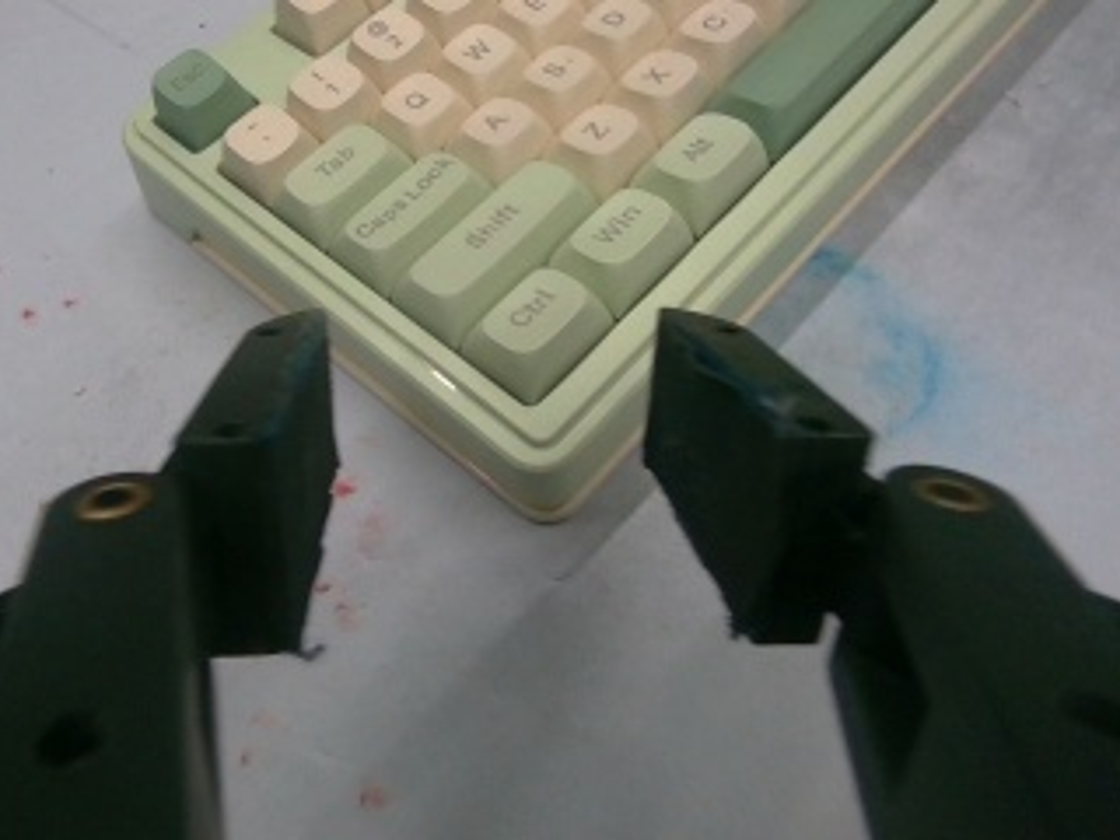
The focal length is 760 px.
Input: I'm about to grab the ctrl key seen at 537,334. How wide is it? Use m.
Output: 0.022 m
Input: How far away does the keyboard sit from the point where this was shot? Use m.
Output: 0.154 m
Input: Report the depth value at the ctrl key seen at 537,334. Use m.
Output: 0.130 m
